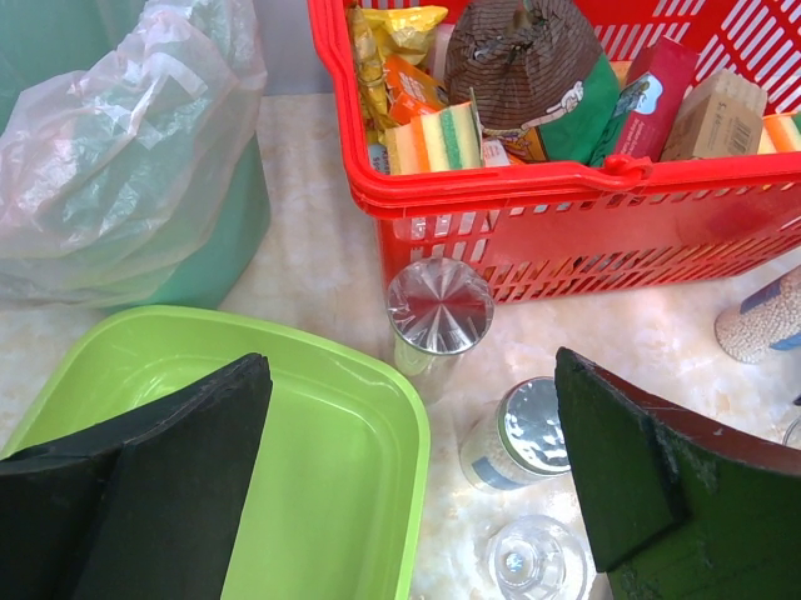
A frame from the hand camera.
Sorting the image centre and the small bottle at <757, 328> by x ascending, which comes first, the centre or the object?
the centre

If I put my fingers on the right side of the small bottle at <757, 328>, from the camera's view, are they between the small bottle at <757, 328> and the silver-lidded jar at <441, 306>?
no

